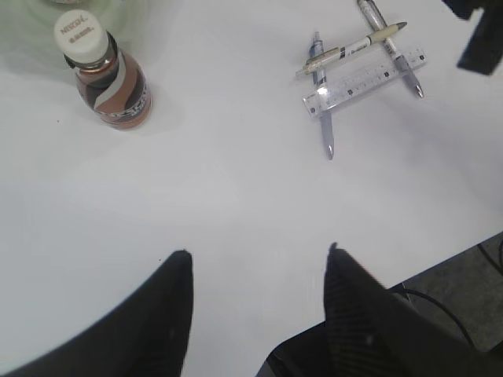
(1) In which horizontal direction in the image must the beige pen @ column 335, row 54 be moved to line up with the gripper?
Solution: Left
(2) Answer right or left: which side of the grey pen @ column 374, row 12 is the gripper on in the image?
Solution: Left
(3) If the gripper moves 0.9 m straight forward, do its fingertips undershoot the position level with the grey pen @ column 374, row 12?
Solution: No
